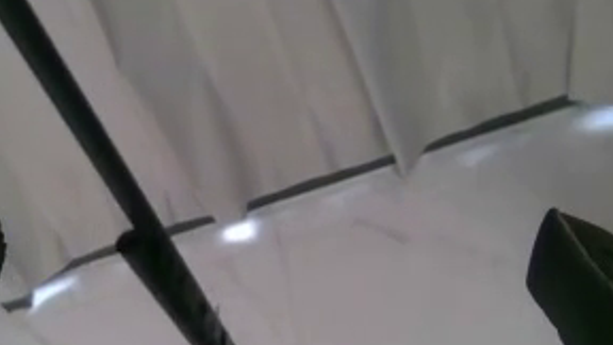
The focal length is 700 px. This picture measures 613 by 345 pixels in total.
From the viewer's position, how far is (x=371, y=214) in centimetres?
147.9

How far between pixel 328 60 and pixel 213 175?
13.11 inches

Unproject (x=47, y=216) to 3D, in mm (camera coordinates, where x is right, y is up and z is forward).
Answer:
(-584, -97, 1502)

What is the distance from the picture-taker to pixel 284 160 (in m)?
1.531

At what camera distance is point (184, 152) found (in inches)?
55.96

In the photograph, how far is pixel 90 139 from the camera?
18.81 inches

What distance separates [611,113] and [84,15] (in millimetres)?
1057

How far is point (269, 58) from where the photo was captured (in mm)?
1382

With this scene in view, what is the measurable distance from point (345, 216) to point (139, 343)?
51.3cm

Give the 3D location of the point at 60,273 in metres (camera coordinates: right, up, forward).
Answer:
(-0.581, -0.238, 1.564)

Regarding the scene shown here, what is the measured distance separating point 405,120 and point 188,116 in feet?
1.450

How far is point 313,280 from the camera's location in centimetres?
140.4

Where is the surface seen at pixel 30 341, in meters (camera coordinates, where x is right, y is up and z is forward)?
(-0.619, -0.379, 1.460)

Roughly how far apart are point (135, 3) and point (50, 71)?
84.4 centimetres

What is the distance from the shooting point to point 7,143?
137.3 centimetres

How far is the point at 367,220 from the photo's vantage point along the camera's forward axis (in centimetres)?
147.3

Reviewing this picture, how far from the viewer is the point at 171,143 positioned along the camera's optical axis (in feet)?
4.583

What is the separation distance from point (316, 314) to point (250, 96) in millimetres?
456
